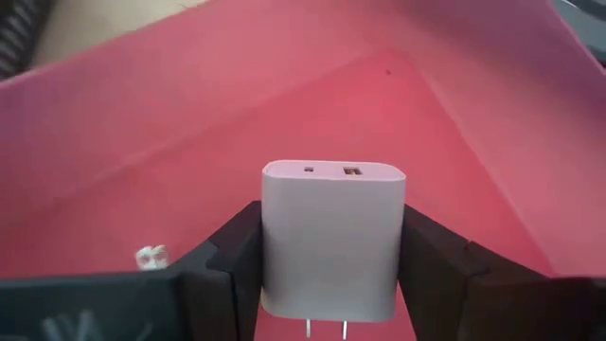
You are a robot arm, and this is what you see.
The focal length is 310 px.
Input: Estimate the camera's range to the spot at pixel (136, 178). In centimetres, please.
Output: about 14.9 centimetres
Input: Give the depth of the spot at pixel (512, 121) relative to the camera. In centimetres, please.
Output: about 14.3 centimetres
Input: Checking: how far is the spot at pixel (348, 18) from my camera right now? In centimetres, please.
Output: about 15.4 centimetres
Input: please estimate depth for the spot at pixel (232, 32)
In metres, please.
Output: about 0.125 metres
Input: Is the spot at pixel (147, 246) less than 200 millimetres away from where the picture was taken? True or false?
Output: true
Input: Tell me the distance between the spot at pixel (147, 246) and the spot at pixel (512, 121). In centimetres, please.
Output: about 18.0 centimetres
